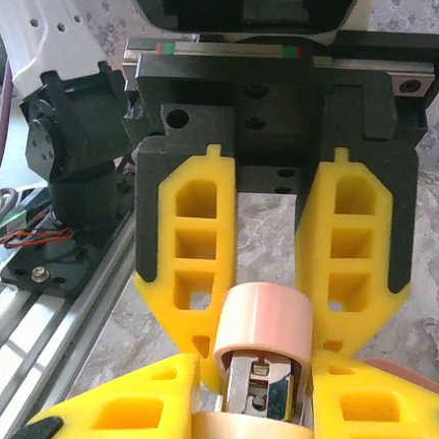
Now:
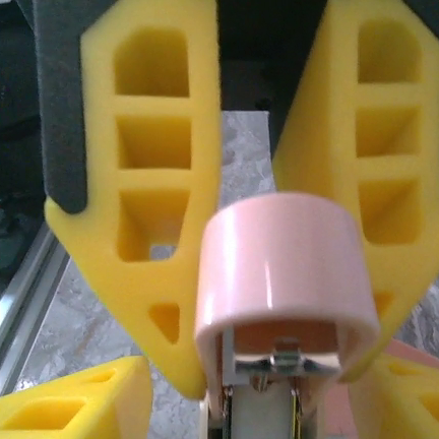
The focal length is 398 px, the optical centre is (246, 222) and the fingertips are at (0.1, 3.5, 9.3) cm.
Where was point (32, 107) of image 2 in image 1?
[106, 155]
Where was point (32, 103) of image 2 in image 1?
[107, 152]
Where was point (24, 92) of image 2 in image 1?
[102, 144]
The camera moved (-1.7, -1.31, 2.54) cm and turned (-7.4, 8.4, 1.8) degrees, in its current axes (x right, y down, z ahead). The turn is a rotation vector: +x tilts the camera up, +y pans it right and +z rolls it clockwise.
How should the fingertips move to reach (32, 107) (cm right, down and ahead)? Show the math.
Same point in image 1: (106, 155)
Lens distortion: small
With the camera's turn undone = (106, 155) rotated by (7.4, -8.4, -1.8) degrees = (27, 100)
Shift in y = 100 - 107 = -7 px, too small to triangulate
Estimated depth ≈ 27.4 cm
Right of the camera ≈ -14.9 cm
Down from the camera ≈ -8.0 cm
From the fingertips = (right, down, depth) - fingertips = (-14.9, -8.0, 27.4) - (0.1, 3.5, 9.3) = (-15.0, -11.5, 18.1) cm
Between the fingers? no
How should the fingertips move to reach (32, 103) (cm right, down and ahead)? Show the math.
Same point in image 1: (107, 152)
Lens distortion: small
With the camera's turn undone = (107, 152) rotated by (7.4, -8.4, -1.8) degrees = (28, 97)
Shift in y = 97 - 103 = -6 px, too small to triangulate
Estimated depth ≈ 27.2 cm
Right of the camera ≈ -14.8 cm
Down from the camera ≈ -8.2 cm
From the fingertips = (right, down, depth) - fingertips = (-14.8, -8.2, 27.2) - (0.1, 3.5, 9.3) = (-14.9, -11.7, 17.9) cm
Between the fingers? no
